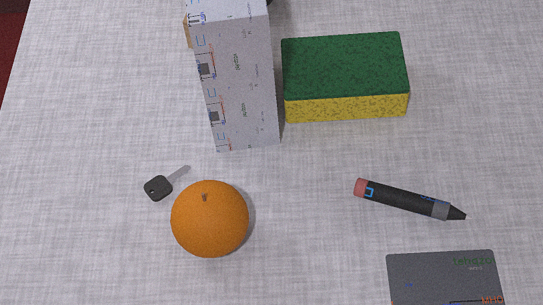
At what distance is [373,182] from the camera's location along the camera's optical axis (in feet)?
1.875

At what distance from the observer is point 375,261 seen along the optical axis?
0.547m

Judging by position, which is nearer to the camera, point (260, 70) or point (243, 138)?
point (260, 70)

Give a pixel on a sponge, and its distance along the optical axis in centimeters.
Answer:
[344, 77], 60.6 centimeters

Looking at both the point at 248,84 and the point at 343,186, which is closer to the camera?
the point at 248,84

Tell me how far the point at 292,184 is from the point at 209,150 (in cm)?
8.4

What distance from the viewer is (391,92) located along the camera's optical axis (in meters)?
0.596

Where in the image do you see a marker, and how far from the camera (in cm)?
(407, 200), 56.0 cm

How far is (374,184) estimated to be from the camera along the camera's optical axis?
570 millimetres

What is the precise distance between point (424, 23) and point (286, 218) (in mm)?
263

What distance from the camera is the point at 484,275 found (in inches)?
21.01

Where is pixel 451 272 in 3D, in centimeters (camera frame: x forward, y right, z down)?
(53.7, 14.2, 9.5)

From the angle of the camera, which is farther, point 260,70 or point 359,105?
point 359,105

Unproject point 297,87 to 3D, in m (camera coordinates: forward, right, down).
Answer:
(0.603, 0.023, -0.057)

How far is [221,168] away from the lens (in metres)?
0.607

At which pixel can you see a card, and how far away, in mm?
(444, 284), 532 mm

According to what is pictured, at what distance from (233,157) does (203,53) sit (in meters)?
0.131

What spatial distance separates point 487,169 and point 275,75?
21.7cm

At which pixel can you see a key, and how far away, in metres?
(163, 184), 0.597 metres

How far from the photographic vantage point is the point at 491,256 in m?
0.542

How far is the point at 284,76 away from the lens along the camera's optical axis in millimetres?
610
